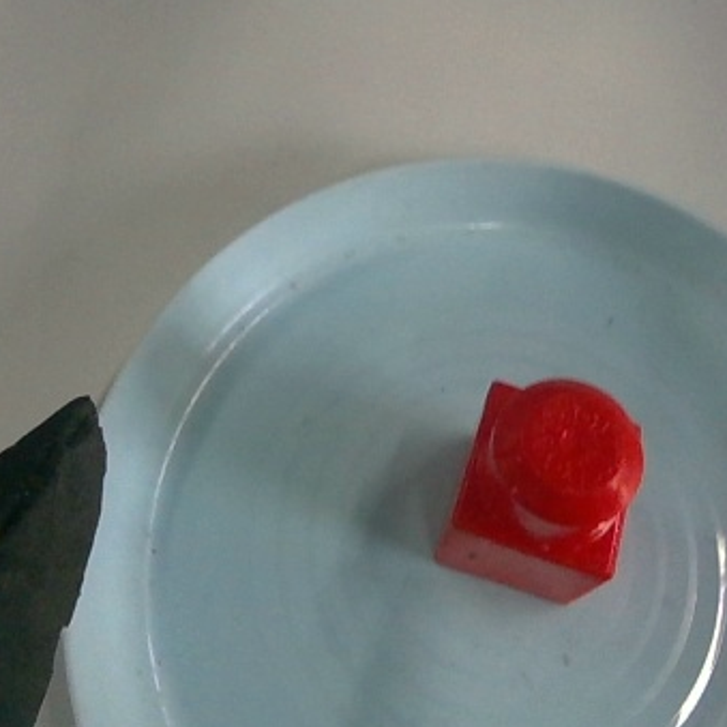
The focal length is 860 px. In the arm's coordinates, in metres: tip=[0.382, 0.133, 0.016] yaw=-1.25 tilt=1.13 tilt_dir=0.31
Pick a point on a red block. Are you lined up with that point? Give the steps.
Red block: pixel (547, 483)
Where the gripper would land if lowered vertically: (416, 613)
Offset right in the image: about 0.020 m
Offset up in the image: about 0.012 m
Image right, in the arm's axes = (cos(yaw), sin(yaw)) = (cos(-1.25), sin(-1.25)) = (0.315, -0.949)
Image up, in the arm's axes = (-sin(yaw), cos(yaw)) = (0.949, 0.315)
Move = offset right * image right + offset up * image up = 0.020 * (0.315, -0.949) + 0.012 * (0.949, 0.315) = (0.018, -0.015) m
Target = tip + move = (0.382, 0.133) + (0.018, -0.015) = (0.400, 0.118) m
Distance to move = sqrt(0.018^2 + (-0.015)^2) = 0.023 m
Lined up (within 0.02 m)? 0.023 >= 0.02, so no
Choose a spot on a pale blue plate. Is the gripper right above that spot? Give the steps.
Pale blue plate: pixel (307, 414)
Where the gripper would land if lowered vertically: (416, 613)
Offset right in the image: about -0.026 m
Offset up in the image: about 0.045 m
Image right, in the arm's axes = (cos(yaw), sin(yaw)) = (cos(-1.25), sin(-1.25)) = (0.315, -0.949)
Image up, in the arm's axes = (-sin(yaw), cos(yaw)) = (0.949, 0.315)
Move = offset right * image right + offset up * image up = -0.026 * (0.315, -0.949) + 0.045 * (0.949, 0.315) = (0.035, 0.039) m
Target = tip + move = (0.382, 0.133) + (0.035, 0.039) = (0.417, 0.172) m
Distance to move = sqrt(0.035^2 + 0.039^2) = 0.052 m
Lined up (within 0.02 m)? 0.052 >= 0.02, so no
